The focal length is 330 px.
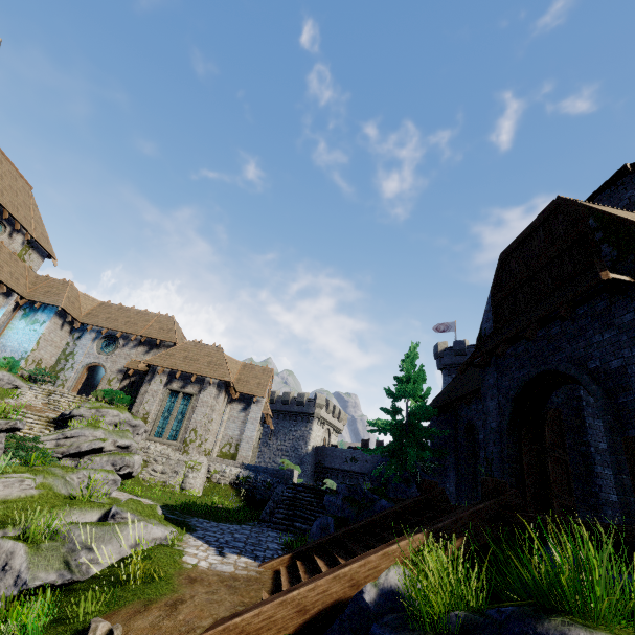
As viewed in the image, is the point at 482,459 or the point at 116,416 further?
the point at 116,416

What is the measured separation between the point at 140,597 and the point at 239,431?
22357mm

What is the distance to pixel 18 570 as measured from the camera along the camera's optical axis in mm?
6313

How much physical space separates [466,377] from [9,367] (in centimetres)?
3194

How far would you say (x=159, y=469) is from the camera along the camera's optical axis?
22506 millimetres

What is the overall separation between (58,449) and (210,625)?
51.6 feet

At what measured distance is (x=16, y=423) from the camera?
37.6ft

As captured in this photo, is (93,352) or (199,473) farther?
(93,352)

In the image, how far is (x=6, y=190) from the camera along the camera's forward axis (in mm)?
27434

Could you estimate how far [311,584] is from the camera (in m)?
5.33

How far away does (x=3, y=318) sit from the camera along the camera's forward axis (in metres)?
25.2

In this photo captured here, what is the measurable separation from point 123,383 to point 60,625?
84.3 feet

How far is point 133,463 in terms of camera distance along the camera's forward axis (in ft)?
57.7

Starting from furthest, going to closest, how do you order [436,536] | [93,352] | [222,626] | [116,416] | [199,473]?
[93,352]
[199,473]
[116,416]
[436,536]
[222,626]

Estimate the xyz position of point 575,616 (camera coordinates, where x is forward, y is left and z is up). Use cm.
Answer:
(292, -220, -256)

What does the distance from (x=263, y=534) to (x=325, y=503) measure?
9.94 feet

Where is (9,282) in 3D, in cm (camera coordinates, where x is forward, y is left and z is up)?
(2526, 2363, 262)

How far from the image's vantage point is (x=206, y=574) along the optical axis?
6.88m

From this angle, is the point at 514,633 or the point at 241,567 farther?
the point at 241,567

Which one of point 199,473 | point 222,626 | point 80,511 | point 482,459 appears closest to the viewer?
point 222,626

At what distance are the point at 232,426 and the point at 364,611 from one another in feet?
81.4

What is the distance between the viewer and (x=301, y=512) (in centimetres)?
1577

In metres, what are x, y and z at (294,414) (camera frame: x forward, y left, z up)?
(48.87, 3.40, -14.23)
